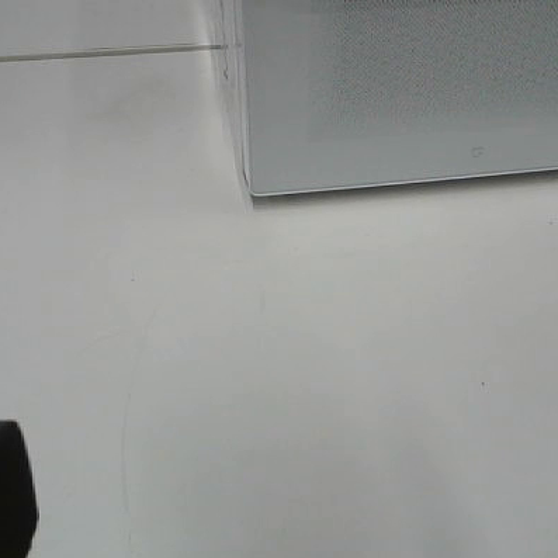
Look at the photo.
Operator: How far off is the microwave at (349, 92) from the hand's fingertips?
a) 38.9 centimeters b) 18.2 centimeters c) 8.5 centimeters
Robot: a
